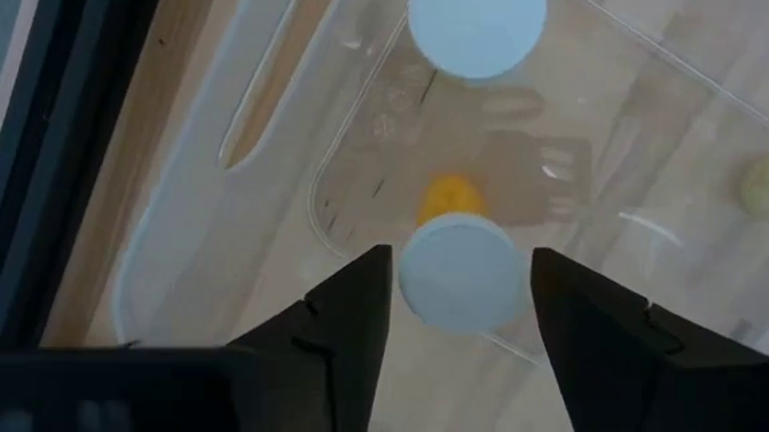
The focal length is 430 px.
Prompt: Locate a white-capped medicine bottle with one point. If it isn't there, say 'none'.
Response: (x=462, y=272)

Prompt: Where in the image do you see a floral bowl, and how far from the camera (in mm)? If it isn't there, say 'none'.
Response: none

